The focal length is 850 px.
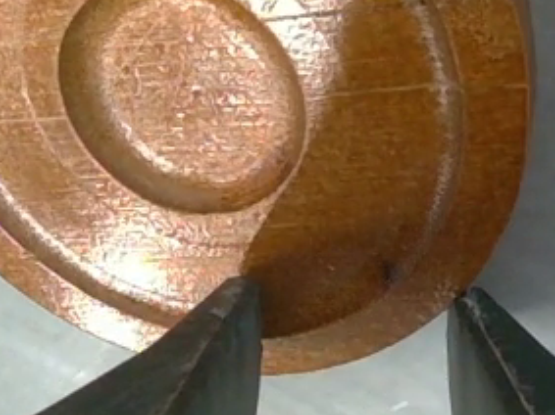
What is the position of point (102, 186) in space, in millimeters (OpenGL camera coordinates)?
(-29, 3, -146)

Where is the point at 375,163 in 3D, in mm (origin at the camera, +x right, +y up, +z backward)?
(15, 7, -125)

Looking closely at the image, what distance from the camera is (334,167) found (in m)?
0.129

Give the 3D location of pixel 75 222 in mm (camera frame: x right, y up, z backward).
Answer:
(-35, -3, -153)

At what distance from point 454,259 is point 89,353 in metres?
0.090

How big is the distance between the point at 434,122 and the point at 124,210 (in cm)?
5.8

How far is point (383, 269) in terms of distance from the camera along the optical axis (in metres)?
0.136

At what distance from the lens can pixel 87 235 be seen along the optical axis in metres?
0.154

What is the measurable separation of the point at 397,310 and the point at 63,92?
64 mm

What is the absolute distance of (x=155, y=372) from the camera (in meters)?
0.103

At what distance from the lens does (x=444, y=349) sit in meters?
0.156

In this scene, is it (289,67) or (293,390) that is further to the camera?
(293,390)

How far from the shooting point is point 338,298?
0.468 feet

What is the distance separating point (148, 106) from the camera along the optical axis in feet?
0.446

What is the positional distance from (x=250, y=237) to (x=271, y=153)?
1.7cm

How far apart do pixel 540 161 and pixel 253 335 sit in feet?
0.174

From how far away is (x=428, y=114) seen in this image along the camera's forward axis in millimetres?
118

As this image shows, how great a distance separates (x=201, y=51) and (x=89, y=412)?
58 mm

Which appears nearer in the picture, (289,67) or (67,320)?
(289,67)

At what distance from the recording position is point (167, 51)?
12.9 cm
